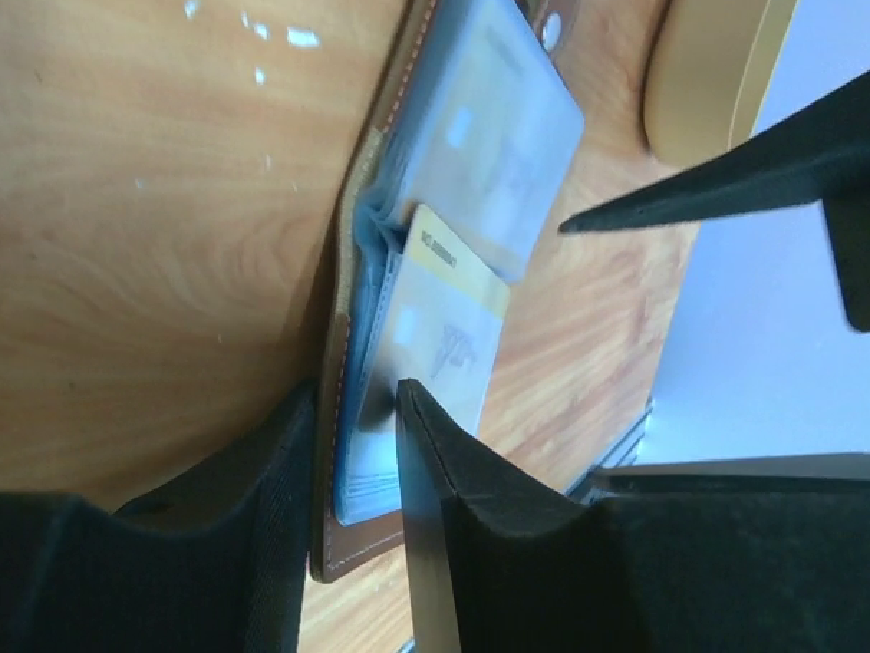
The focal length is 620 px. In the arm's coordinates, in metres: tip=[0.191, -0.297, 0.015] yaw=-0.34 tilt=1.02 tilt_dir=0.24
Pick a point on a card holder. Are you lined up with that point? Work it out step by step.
Card holder: pixel (346, 546)
Spot straight below the gripper: (352, 391)
Error right in the image ≈ -0.008 m
Error up in the image ≈ -0.039 m
Image right, in the arm's axes = (cos(yaw), sin(yaw)) = (cos(-0.34), sin(-0.34)) = (0.943, -0.333)
Image up, in the arm's axes = (-sin(yaw), cos(yaw)) = (0.333, 0.943)
Move = error right × image right + error up × image up = -0.008 × (0.943, -0.333) + (-0.039) × (0.333, 0.943) = (-0.021, -0.034) m
New position = tip + move = (0.191, -0.297) + (-0.021, -0.034) = (0.170, -0.331) m
Length of the move = √((-0.021)² + (-0.034)²) = 0.040 m
Lined up (within 0.02 m)? 0.040 ≥ 0.02, so no
